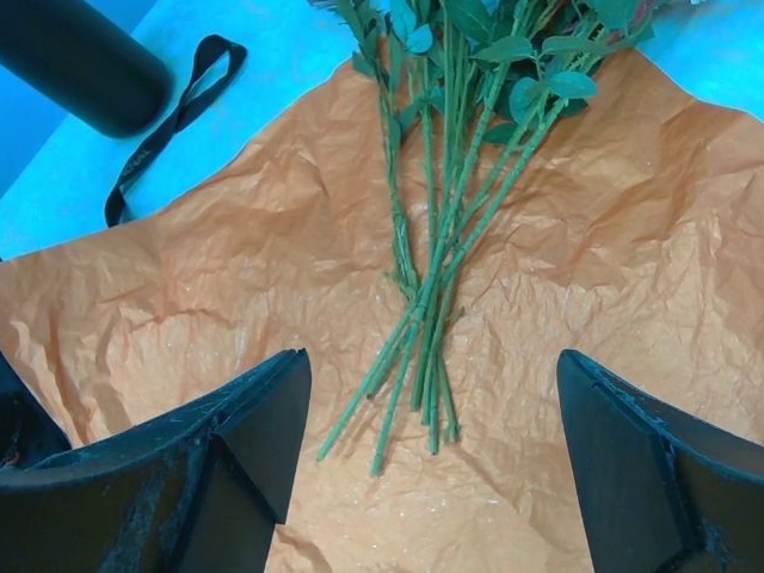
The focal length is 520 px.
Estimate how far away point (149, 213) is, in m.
0.500
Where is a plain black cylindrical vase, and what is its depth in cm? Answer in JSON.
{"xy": [50, 38], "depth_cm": 43.8}
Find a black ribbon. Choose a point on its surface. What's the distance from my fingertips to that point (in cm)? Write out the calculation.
Where the fingertips would meet: at (429, 361), depth ~ 14.9 cm
Black ribbon: at (216, 47), depth ~ 51.1 cm
Forward = object depth - fingertip depth = 51.1 - 14.9 = 36.2 cm
Right of the fingertips ~ -22.2 cm
Down from the fingertips ~ -26.3 cm
Total distance = sqrt(forward**2 + right**2 + down**2) = sqrt(36.2**2 + (-22.2)**2 + (-26.3)**2) = 49.9 cm
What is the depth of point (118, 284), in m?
0.447
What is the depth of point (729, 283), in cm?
29.9
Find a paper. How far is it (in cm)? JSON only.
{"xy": [676, 257], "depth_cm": 30.9}
